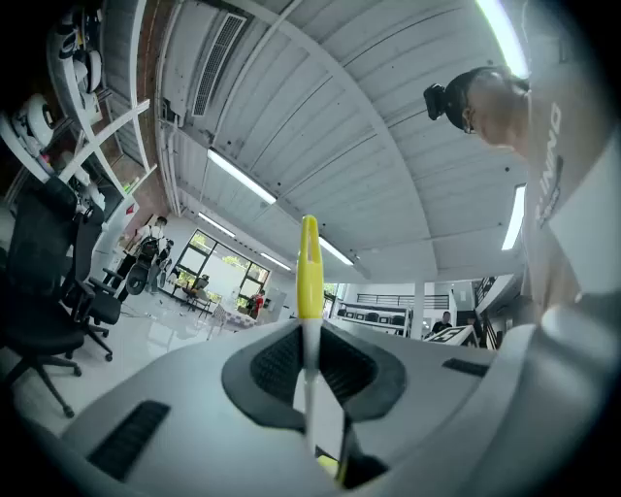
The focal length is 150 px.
Query: From where the camera is, is the surface at column 300, row 125 the more distant one compared to the surface at column 208, row 166? True or false?
Result: false
Query: Along the camera's viewing axis, how much farther is the surface at column 213, row 202 than the surface at column 228, row 139?
Result: 1.67 m behind.
Query: Guess how far the surface at column 311, row 200 is from the lens.
Result: I'd say 2.46 m.
Query: I'm wondering how far the surface at column 228, row 139 is from the surface at column 311, row 200.
Result: Roughly 1.67 m in a straight line.
Query: closer one? the surface at column 193, row 182 / the surface at column 245, row 326
Result: The surface at column 245, row 326 is nearer.
